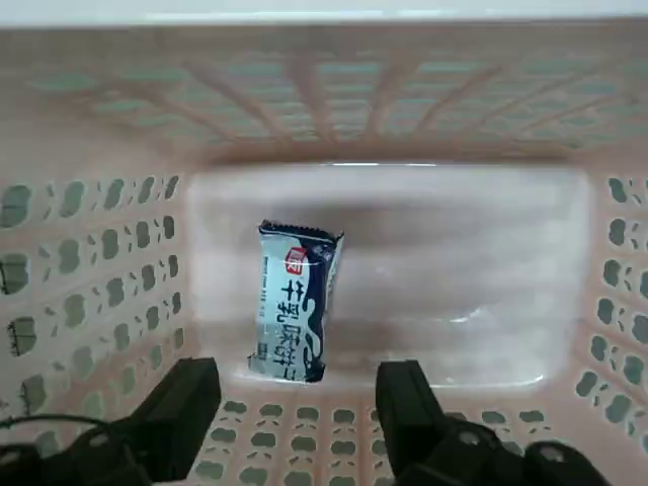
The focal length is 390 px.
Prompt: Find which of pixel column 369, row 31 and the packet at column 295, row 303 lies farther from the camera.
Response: The packet at column 295, row 303

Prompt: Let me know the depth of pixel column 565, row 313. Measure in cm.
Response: About 23.3 cm

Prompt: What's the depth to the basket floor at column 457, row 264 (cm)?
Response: About 23.3 cm

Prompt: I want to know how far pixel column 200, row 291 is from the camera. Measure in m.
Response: About 0.241 m

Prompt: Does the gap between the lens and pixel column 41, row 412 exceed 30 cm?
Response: No

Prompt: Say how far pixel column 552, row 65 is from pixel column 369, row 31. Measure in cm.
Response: About 4.5 cm

